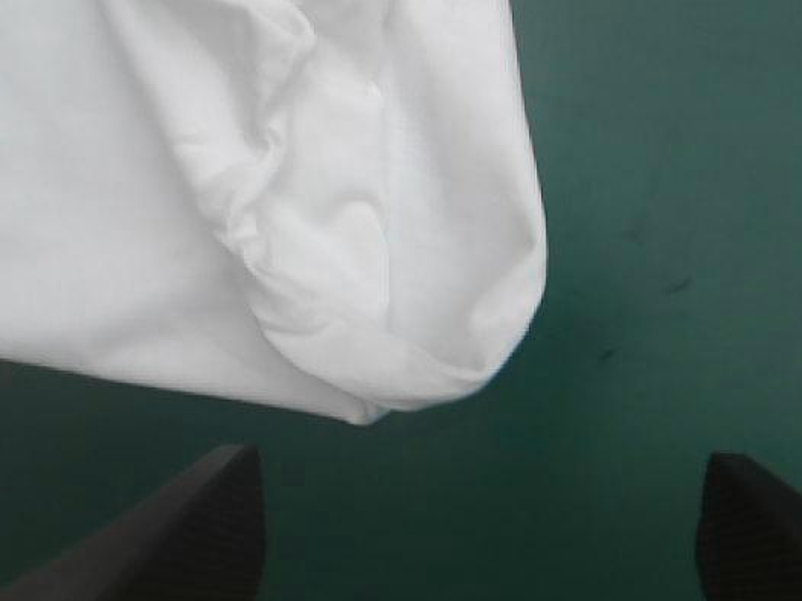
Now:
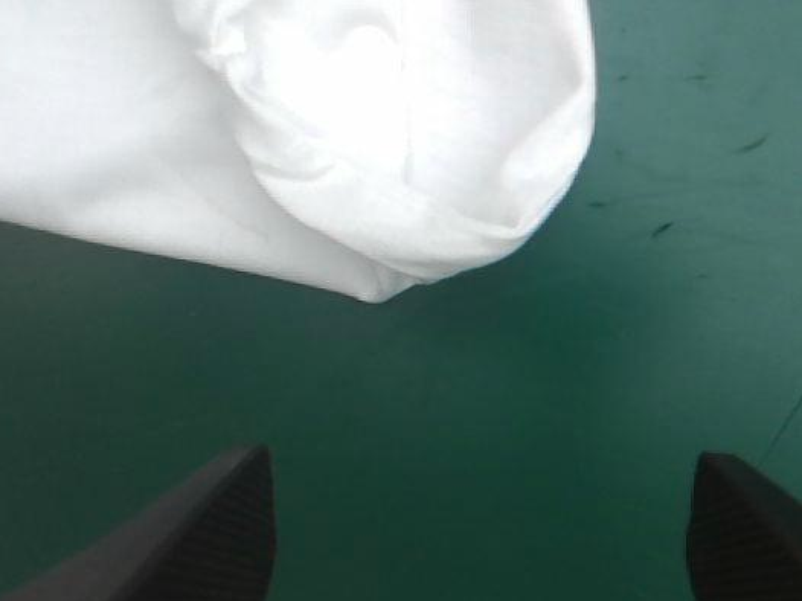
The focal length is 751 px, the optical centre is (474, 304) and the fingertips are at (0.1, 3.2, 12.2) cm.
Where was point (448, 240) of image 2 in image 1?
[425, 382]
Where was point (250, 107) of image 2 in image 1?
[262, 282]
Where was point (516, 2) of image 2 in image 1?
[479, 180]
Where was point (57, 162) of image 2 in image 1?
[86, 316]
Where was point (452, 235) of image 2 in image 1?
[428, 378]
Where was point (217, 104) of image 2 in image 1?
[227, 268]
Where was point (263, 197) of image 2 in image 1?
[268, 347]
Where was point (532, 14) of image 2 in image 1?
[493, 190]
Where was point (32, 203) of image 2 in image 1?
[63, 351]
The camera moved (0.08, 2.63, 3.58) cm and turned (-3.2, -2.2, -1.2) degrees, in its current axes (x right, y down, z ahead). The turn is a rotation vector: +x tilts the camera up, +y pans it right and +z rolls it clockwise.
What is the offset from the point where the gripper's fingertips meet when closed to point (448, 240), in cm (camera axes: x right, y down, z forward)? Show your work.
In image 1: (425, 382)
Lens distortion: small
Corrected for the turn = (425, 382) rotated by (3.2, 2.2, 1.2) degrees = (453, 339)
Shift in y = 339 - 240 = 99 px
Pixels from centre = 339 - 304 = 35 px
Depth = (focal length · move down - pixels from centre · move ahead) / shift = (751 · 2.63 - 35 · 3.58) / 99 = (1975.13 - 125.3) / 99 = 1849.83 / 99 = 18.7 cm
Right of the camera = (x - centre x) · depth / focal length = (448 - 474) · 18.7 / 751 = -0.6 cm
Down from the camera = (y - centre y) · depth / focal length = (240 - 304) · 18.7 / 751 = -1.6 cm
Offset = (right, down, depth) - fingertips = (-0.6, -1.6, 18.7) - (0.1, 3.2, 12.2) = (-0.7, -4.8, 6.5) cm
Between the fingers? no
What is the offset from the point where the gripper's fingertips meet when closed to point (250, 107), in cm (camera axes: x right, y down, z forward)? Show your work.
In image 1: (262, 282)
Lens distortion: small
Corrected for the turn = (262, 282) rotated by (3.2, 2.2, 1.2) degrees = (293, 236)
Shift in y = 236 - 107 = 129 px
Pixels from centre = 236 - 304 = -68 px
Depth = (focal length · move down - pixels from centre · move ahead) / shift = (751 · 2.63 - (-68) · 3.58) / 129 = (1975.13 - (-243.44)) / 129 = 2218.57 / 129 = 17.2 cm
Right of the camera = (x - centre x) · depth / focal length = (250 - 474) · 17.2 / 751 = -5.1 cm
Down from the camera = (y - centre y) · depth / focal length = (107 - 304) · 17.2 / 751 = -4.5 cm
Offset = (right, down, depth) - fingertips = (-5.1, -4.5, 17.2) - (0.1, 3.2, 12.2) = (-5.2, -7.7, 5.0) cm
Between the fingers? no
